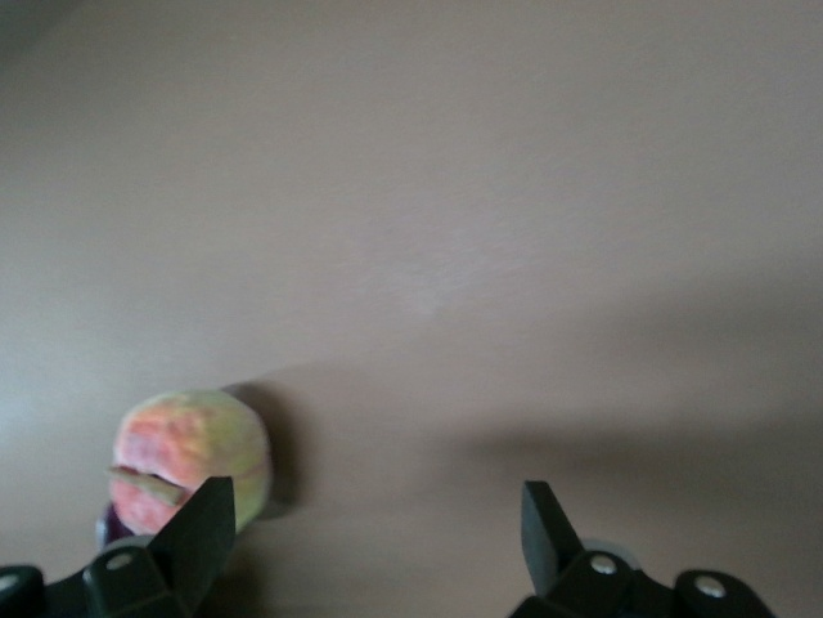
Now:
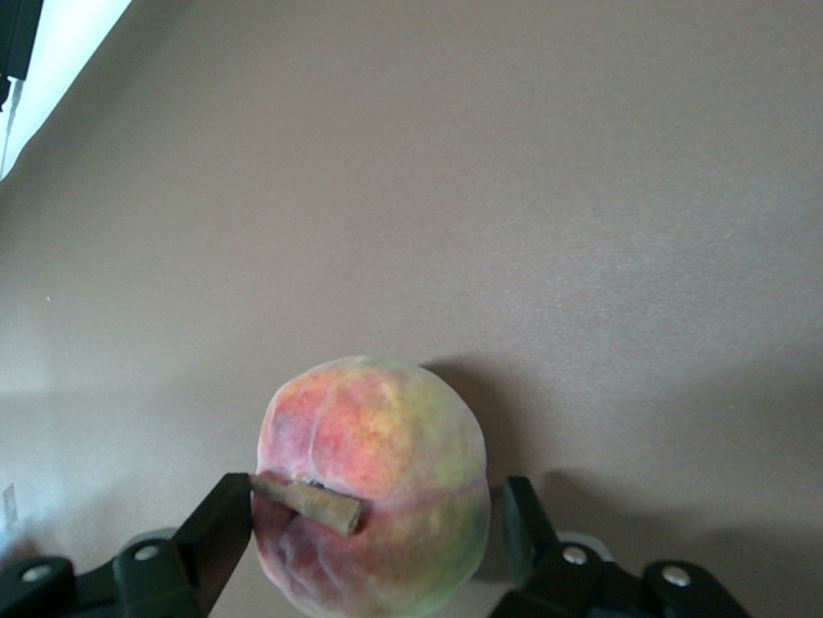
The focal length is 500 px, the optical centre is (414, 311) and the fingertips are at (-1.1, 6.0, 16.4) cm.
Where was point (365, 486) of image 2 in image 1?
[183, 480]
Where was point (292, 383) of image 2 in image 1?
[139, 411]
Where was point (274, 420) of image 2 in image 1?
[128, 436]
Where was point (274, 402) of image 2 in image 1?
[127, 423]
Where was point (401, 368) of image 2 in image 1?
[211, 406]
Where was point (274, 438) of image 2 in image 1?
[128, 447]
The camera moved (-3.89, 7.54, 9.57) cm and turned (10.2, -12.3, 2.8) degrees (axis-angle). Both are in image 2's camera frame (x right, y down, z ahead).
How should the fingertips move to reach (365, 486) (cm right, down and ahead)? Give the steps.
Same point in image 1: (183, 480)
Lens distortion: small
With the camera's turn undone = (183, 480) rotated by (-10.2, 12.3, -2.8) degrees = (301, 579)
Parallax in y = 579 - 486 = 93 px
Pixels from centre = 579 - 311 = 268 px
Depth = (focal length * move down - pixels from centre * move ahead) / parallax = (500 * 7.54 - 268 * 9.57) / 93 = (3770 - 2564.76) / 93 = 1205.24 / 93 = 13.0 cm
Right of the camera = (x - centre x) * depth / focal length = (365 - 414) * 13.0 / 500 = -1.3 cm
Down from the camera = (y - centre y) * depth / focal length = (486 - 311) * 13.0 / 500 = 4.5 cm
Offset = (right, down, depth) - fingertips = (-1.3, 4.5, 13.0) - (-1.1, 6.0, 16.4) = (-0.2, -1.5, -3.4) cm
Would the fingertips close on that exact spot? maybe
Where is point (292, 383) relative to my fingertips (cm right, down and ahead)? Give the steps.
Same point in image 1: (139, 411)
Lens distortion: small
With the camera's turn undone = (139, 411) rotated by (-10.2, 12.3, -2.8) degrees = (263, 505)
Parallax in y = 505 - 383 = 122 px
Pixels from centre = 505 - 311 = 194 px
Depth = (focal length * move down - pixels from centre * move ahead) / parallax = (500 * 7.54 - 194 * 9.57) / 122 = (3770 - 1856.58) / 122 = 1913.42 / 122 = 15.7 cm
Right of the camera = (x - centre x) * depth / focal length = (292 - 414) * 15.7 / 500 = -3.8 cm
Down from the camera = (y - centre y) * depth / focal length = (383 - 311) * 15.7 / 500 = 2.3 cm
Offset = (right, down, depth) - fingertips = (-3.8, 2.3, 15.7) - (-1.1, 6.0, 16.4) = (-2.7, -3.7, -0.7) cm
Would the fingertips close on that exact spot? no
